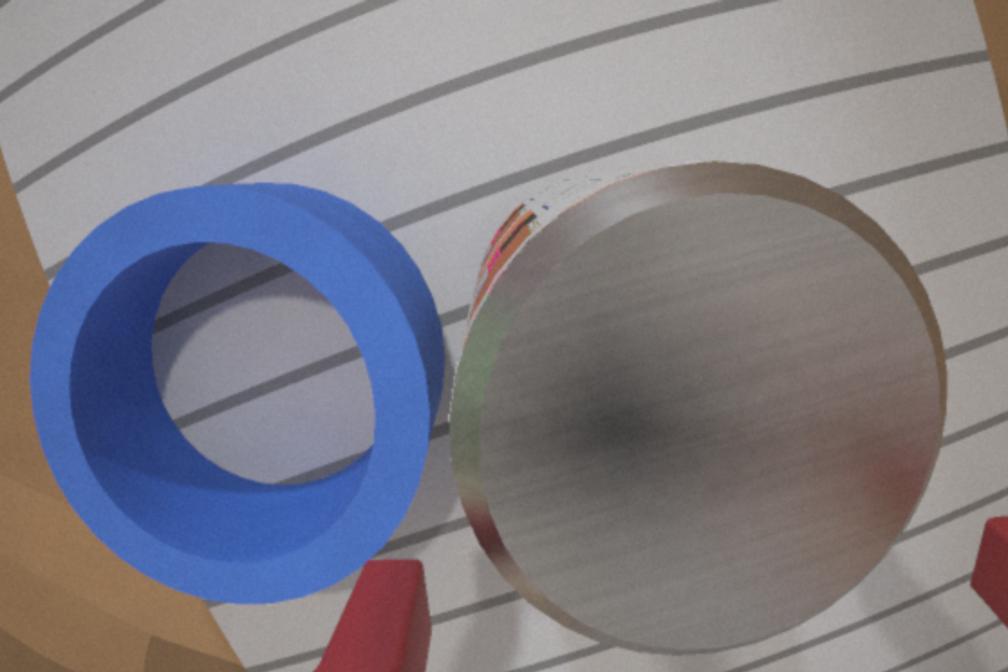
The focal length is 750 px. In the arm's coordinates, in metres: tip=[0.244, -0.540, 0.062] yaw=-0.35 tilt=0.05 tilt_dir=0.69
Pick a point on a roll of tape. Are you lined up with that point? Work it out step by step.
Roll of tape: pixel (152, 459)
Going straight down, the gripper lands at: (633, 409)
Gap right in the picture ≈ -0.133 m
Gap up in the picture ≈ -0.001 m
Picture right, in the arm's axes = (cos(yaw), sin(yaw)) = (cos(-0.35), sin(-0.35)) = (0.939, -0.343)
Picture up, in the arm's axes = (-sin(yaw), cos(yaw)) = (0.343, 0.939)
Move = gap right * picture right + gap up * picture up = -0.133 * (0.939, -0.343) + (-0.001) * (0.343, 0.939) = (-0.125, 0.045) m
Goal = tip + move = (0.244, -0.540) + (-0.125, 0.045) = (0.119, -0.495) m
Length of the move = sqrt((-0.125)^2 + 0.045^2) = 0.133 m
Lined up (within 0.02 m)? 0.133 >= 0.02, so no
